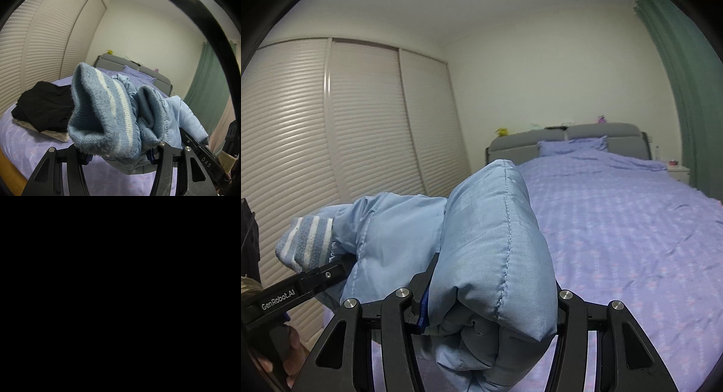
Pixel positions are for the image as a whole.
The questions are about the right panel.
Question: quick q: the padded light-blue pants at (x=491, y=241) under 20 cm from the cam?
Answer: yes

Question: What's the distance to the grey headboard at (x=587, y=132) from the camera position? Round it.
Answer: approx. 147 cm

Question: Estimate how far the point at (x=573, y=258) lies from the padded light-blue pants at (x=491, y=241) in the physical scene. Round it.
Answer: approx. 40 cm

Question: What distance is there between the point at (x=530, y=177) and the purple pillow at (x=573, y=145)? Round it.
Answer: approx. 62 cm

